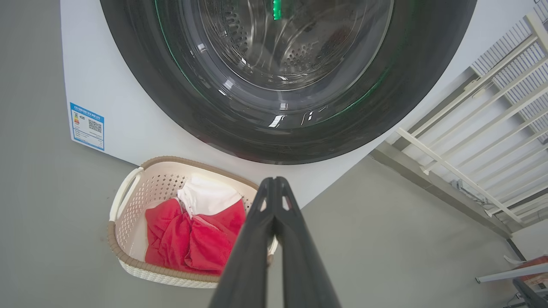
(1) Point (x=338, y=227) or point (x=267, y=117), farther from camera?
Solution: Point (x=338, y=227)
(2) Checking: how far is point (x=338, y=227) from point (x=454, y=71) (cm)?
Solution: 69.5 cm
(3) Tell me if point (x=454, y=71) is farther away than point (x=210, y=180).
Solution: No
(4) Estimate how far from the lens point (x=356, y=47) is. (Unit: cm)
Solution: 35.7 cm
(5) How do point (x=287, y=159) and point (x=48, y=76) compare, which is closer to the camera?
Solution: Point (x=287, y=159)
